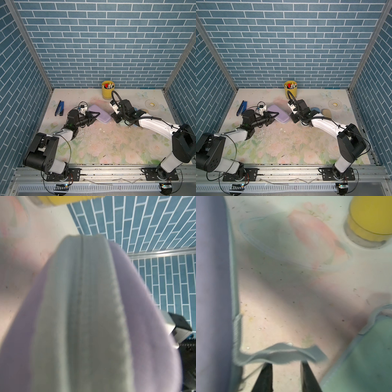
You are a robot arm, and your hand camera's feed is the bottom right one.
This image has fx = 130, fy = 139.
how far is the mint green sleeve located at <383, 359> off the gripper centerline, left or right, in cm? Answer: right 13.8 centimetres
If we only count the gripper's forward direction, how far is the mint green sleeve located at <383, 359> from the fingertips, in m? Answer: around 0.055 metres
